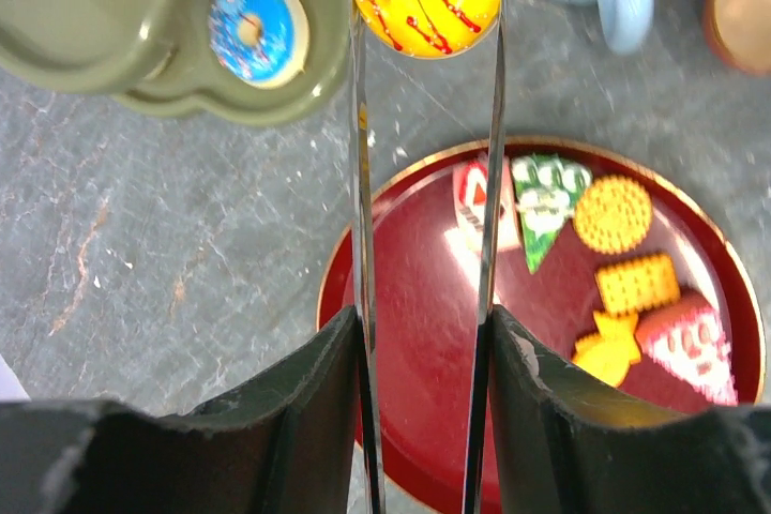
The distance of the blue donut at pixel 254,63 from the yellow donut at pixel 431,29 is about 191 millimeters.
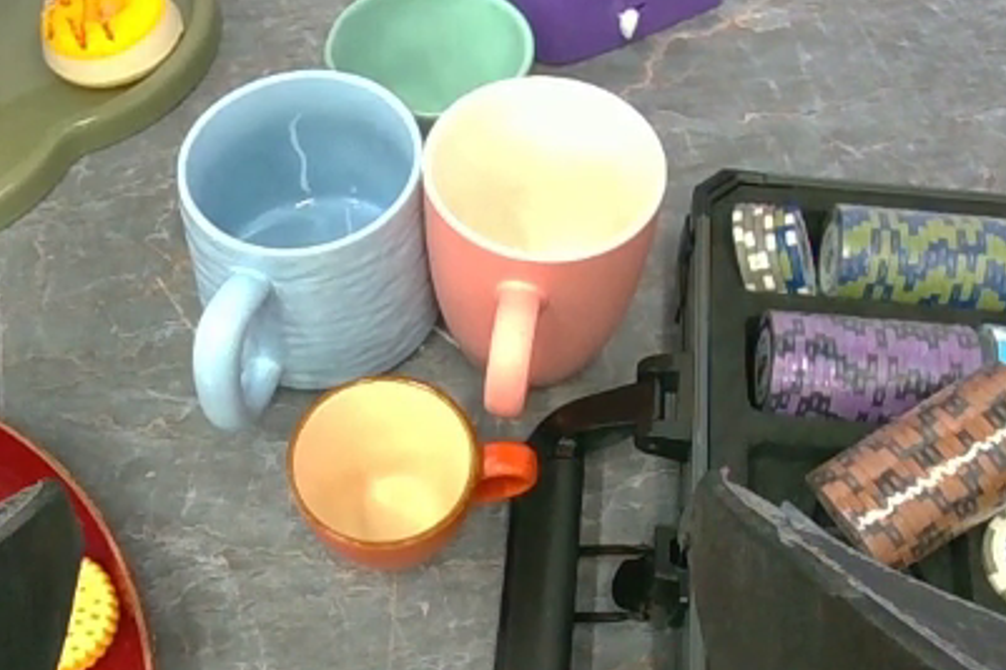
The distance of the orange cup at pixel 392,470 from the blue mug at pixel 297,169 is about 146 millimeters.
